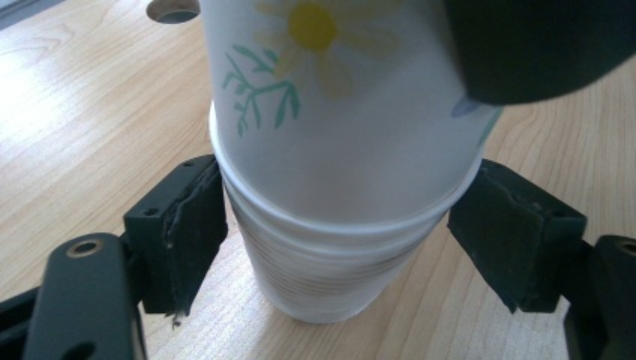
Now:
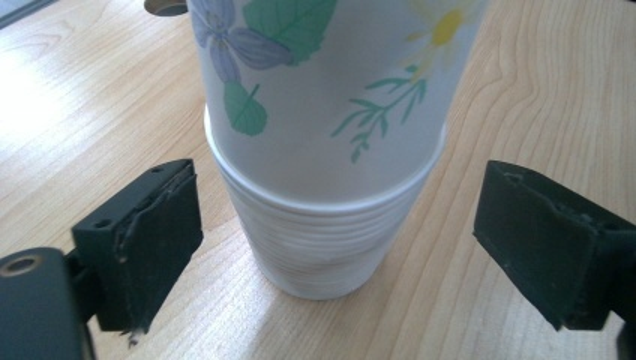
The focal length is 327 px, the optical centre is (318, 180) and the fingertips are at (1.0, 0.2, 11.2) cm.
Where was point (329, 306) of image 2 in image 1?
[329, 330]
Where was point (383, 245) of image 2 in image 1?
[387, 272]
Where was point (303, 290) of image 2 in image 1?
[304, 311]
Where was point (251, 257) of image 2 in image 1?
[252, 275]
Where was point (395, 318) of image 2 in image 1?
[396, 341]
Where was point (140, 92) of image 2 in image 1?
[140, 101]
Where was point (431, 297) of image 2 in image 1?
[432, 320]
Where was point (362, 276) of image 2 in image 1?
[363, 301]
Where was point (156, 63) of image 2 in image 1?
[158, 72]
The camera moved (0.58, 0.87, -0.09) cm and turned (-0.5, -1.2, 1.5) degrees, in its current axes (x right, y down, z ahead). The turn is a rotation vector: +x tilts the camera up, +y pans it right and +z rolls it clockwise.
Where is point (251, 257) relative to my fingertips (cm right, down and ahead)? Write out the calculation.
In image 1: (252, 275)
Lens distortion: small
With the camera's turn undone = (252, 275) rotated by (0.5, 1.2, -1.5) degrees = (262, 273)
Disparity in y = 273 - 257 = 16 px
Pixels from centre = 273 - 180 = 93 px
Depth = (focal length × move down - pixels from centre × move ahead) / disparity = (327 × 0.87 - 93 × (-0.09)) / 16 = (284.49 - (-8.37)) / 16 = 292.86 / 16 = 18.3 cm
Right of the camera = (x - centre x) × depth / focal length = (251 - 318) × 18.3 / 327 = -3.7 cm
Down from the camera = (y - centre y) × depth / focal length = (257 - 180) × 18.3 / 327 = 4.3 cm
From the fingertips = (right, down, depth) - fingertips = (-3.7, 4.3, 18.3) - (1.0, 0.2, 11.2) = (-4.7, 4.1, 7.1) cm
Between the fingers? no
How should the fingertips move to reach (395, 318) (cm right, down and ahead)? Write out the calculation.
In image 1: (396, 341)
Lens distortion: small
With the camera's turn undone = (396, 341) rotated by (0.5, 1.2, -1.5) degrees = (407, 336)
Disparity in y = 336 - 318 = 18 px
Pixels from centre = 336 - 180 = 156 px
Depth = (focal length × move down - pixels from centre × move ahead) / disparity = (327 × 0.87 - 156 × (-0.09)) / 18 = (284.49 - (-14.04)) / 18 = 298.53 / 18 = 16.6 cm
Right of the camera = (x - centre x) × depth / focal length = (395 - 318) × 16.6 / 327 = 3.9 cm
Down from the camera = (y - centre y) × depth / focal length = (318 - 180) × 16.6 / 327 = 7.0 cm
From the fingertips = (right, down, depth) - fingertips = (3.9, 7.0, 16.6) - (1.0, 0.2, 11.2) = (2.9, 6.8, 5.4) cm
Between the fingers? no
